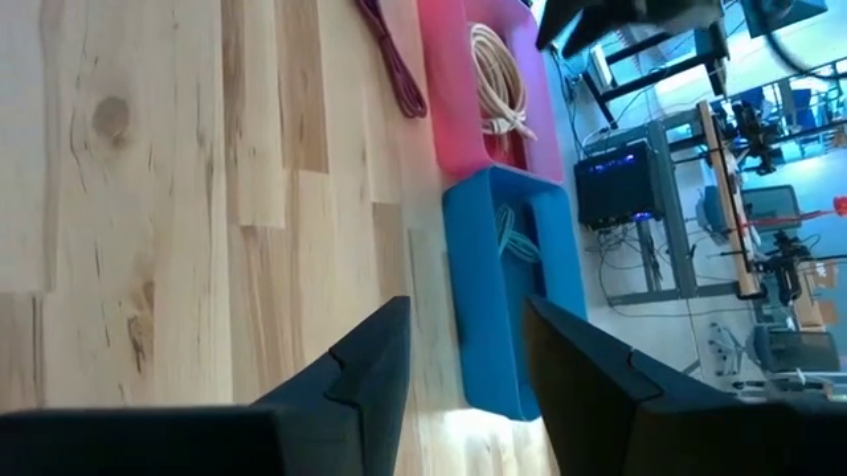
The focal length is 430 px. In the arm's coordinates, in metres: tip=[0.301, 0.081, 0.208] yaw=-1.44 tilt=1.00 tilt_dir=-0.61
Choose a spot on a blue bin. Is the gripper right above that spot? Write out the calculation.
Blue bin: at (495, 278)
Spot straight below the gripper: (181, 348)
Gap right in the picture ≈ 0.251 m
Gap up in the picture ≈ 0.075 m
Picture right, in the arm's axes = (cos(yaw), sin(yaw)) = (cos(-1.44), sin(-1.44)) = (0.130, -0.991)
Picture up, in the arm's axes = (-sin(yaw), cos(yaw)) = (0.991, 0.130)
Move = gap right × picture right + gap up × picture up = 0.251 × (0.130, -0.991) + 0.075 × (0.991, 0.130) = (0.107, -0.239) m
New position = tip + move = (0.301, 0.081) + (0.107, -0.239) = (0.408, -0.158) m
Distance to move = √(0.107² + (-0.239)²) = 0.262 m
Lined up (within 0.02 m)? 0.262 ≥ 0.02, so no
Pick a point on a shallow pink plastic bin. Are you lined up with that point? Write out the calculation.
Shallow pink plastic bin: at (469, 151)
Spot straight below the gripper: (181, 348)
Gap right in the picture ≈ 0.228 m
Gap up in the picture ≈ 0.208 m
Picture right, in the arm's axes = (cos(yaw), sin(yaw)) = (cos(-1.44), sin(-1.44)) = (0.130, -0.991)
Picture up, in the arm's axes = (-sin(yaw), cos(yaw)) = (0.991, 0.130)
Move = gap right × picture right + gap up × picture up = 0.228 × (0.130, -0.991) + 0.208 × (0.991, 0.130) = (0.236, -0.199) m
New position = tip + move = (0.301, 0.081) + (0.236, -0.199) = (0.537, -0.118) m
Distance to move = √(0.236² + (-0.199)²) = 0.309 m
Lined up (within 0.02 m)? 0.309 ≥ 0.02, so no
